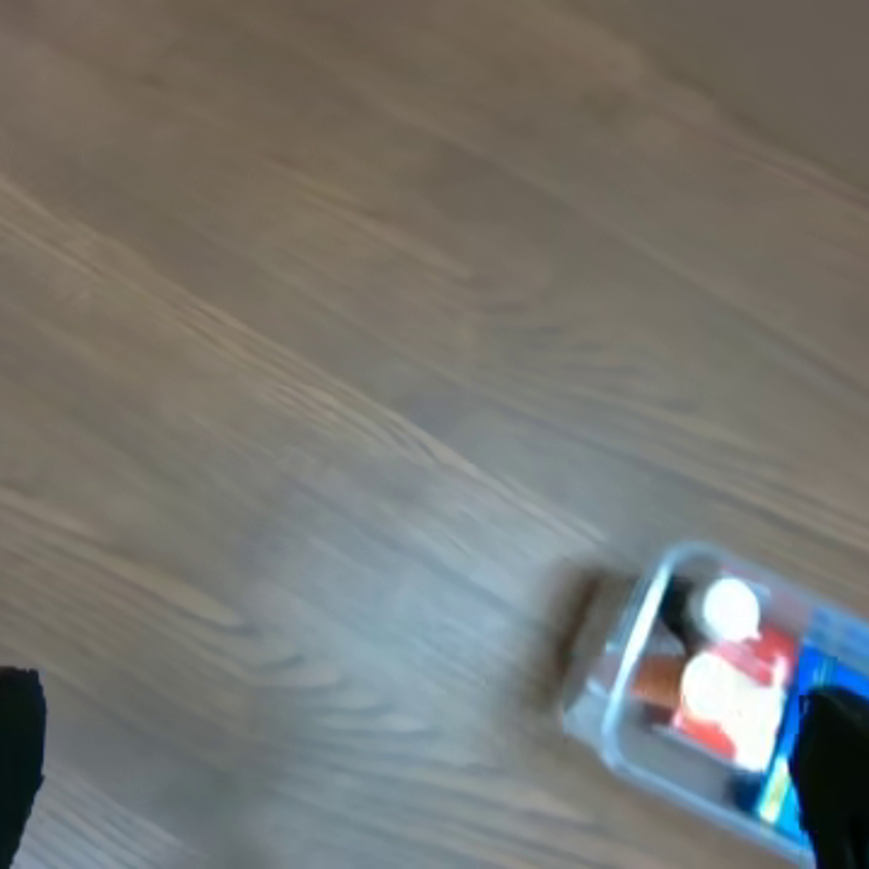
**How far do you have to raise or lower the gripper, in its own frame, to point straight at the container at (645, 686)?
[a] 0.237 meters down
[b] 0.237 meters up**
a

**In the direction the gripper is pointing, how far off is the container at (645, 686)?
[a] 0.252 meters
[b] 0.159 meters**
a

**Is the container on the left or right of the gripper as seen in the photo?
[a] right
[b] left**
a

